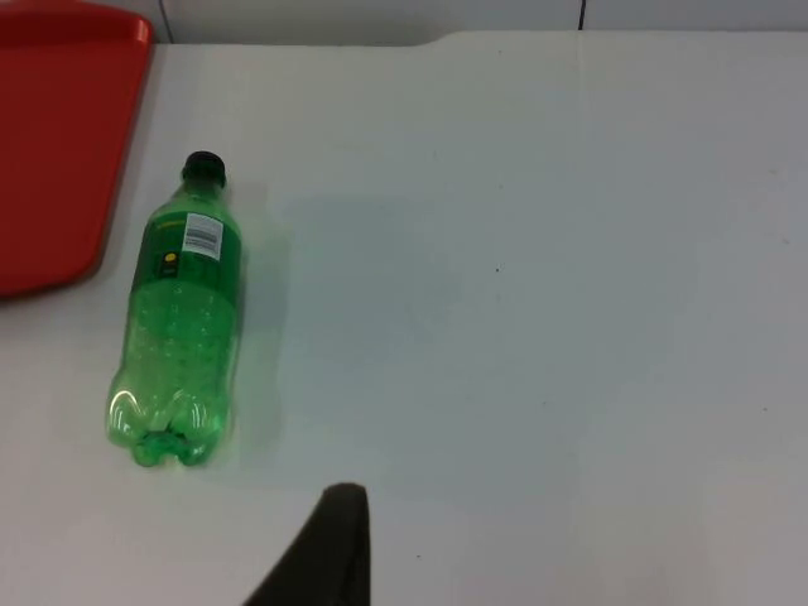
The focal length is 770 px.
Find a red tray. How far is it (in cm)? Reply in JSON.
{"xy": [73, 57], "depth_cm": 72.5}
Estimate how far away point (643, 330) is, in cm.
49.3
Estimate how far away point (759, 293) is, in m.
0.508
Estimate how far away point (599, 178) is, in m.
0.589
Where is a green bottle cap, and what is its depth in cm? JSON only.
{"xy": [203, 164], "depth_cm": 56.0}
